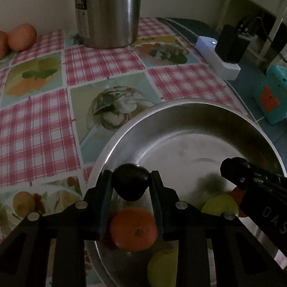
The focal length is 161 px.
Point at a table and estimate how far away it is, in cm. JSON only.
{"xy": [32, 131], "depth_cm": 18.0}
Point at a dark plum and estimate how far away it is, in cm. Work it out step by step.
Position in the image: (129, 182)
Edges: (115, 169), (144, 191)
Span in pixels = sqrt((144 - 115)^2 + (191 - 169)^2) = 36 px
Physical span ≈ 2.7 cm
Depth = focal length * physical span / span in pixels = 161 * 2.7 / 36 = 12.1 cm
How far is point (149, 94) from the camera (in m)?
0.217
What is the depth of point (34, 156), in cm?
16.4
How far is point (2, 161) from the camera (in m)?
0.156
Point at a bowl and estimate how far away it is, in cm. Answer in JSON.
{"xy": [178, 111], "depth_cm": 17.0}
